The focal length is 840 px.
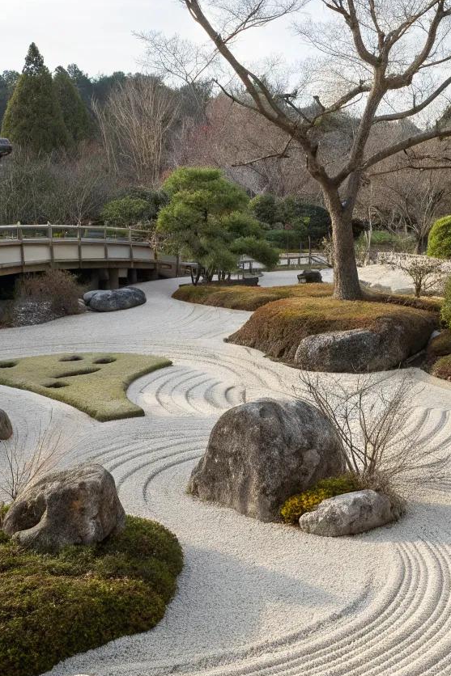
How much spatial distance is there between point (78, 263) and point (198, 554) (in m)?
15.9

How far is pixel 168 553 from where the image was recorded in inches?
251

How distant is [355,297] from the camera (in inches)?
685

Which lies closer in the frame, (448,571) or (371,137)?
(448,571)

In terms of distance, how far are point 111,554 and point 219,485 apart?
73.0 inches

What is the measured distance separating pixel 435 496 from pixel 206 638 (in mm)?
3317

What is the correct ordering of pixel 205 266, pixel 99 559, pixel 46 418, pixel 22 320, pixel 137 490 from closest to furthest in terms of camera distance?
pixel 99 559 → pixel 137 490 → pixel 46 418 → pixel 22 320 → pixel 205 266

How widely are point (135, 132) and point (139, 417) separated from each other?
29.4m

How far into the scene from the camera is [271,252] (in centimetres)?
2384

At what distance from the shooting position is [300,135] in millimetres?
16455

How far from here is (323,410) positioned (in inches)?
325

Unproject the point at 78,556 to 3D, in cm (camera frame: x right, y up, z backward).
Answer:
(-106, -158, -604)

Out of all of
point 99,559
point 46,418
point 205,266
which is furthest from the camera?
point 205,266

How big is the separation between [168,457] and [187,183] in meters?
14.6

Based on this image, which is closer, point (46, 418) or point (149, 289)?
point (46, 418)

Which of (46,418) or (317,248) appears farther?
(317,248)

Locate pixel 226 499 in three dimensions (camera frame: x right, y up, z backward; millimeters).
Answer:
(8, -1498, -7733)

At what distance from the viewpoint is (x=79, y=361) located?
14654 millimetres

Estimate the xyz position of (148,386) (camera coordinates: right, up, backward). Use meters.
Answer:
(-1.18, -0.75, -12.98)

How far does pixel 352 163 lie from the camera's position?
1711 cm

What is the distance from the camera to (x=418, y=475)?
329 inches

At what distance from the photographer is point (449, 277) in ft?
46.9

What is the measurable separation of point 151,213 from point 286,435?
2182 centimetres
